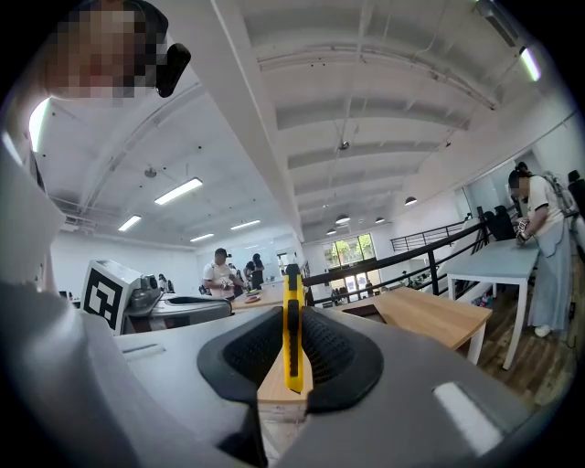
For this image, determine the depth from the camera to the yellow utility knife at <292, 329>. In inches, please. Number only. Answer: 4.0
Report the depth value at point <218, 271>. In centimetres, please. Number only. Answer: 193.8
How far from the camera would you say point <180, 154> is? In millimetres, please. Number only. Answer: 2131
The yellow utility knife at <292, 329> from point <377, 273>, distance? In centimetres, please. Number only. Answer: 964.8
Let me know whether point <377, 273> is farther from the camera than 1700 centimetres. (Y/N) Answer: N.
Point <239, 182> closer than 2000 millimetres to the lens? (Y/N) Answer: N.
